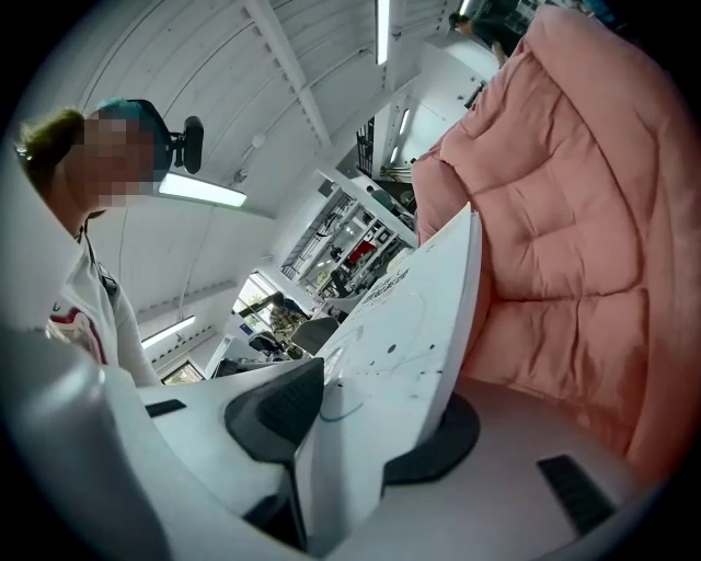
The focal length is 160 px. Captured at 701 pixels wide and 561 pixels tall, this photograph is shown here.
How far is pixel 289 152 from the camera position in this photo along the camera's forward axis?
7.476 feet

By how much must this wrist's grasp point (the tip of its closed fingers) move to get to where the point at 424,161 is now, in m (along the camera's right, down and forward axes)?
(0.145, -0.281, 0.160)

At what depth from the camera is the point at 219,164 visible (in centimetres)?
145.1

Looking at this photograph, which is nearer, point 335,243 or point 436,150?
point 436,150

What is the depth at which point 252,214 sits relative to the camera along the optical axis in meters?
2.57

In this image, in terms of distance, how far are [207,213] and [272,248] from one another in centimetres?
182.8

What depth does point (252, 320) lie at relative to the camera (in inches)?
177.36

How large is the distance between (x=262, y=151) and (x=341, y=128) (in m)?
1.86

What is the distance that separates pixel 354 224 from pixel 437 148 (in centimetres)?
279.2

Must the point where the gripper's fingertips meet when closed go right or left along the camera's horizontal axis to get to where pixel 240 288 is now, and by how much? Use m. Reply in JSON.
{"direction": "left", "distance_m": 2.888}

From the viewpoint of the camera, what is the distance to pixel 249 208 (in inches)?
98.40

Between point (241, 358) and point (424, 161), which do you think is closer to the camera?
point (241, 358)

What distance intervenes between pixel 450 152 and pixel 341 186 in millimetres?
3007

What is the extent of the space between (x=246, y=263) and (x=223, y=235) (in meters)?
1.28

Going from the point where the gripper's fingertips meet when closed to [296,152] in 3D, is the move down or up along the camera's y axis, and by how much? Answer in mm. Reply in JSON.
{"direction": "up", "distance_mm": 2264}

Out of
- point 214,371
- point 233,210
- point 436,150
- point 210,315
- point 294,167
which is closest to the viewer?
point 214,371

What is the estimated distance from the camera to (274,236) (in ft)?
11.47

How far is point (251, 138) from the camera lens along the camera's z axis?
1.52m

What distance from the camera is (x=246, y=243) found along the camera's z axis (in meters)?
3.09

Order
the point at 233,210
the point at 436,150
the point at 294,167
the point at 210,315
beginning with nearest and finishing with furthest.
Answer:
the point at 436,150
the point at 233,210
the point at 294,167
the point at 210,315

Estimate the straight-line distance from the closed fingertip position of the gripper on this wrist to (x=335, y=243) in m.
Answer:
3.02

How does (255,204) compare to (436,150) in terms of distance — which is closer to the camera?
(436,150)

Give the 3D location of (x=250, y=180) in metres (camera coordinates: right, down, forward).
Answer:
(-1.560, -1.506, 2.056)

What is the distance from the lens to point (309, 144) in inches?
96.64

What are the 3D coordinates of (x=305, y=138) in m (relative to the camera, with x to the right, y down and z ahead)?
(-0.820, -2.407, 2.267)

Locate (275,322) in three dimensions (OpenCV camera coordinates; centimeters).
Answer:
(-115.6, 64.7, 229.3)

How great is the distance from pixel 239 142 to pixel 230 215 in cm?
111.8
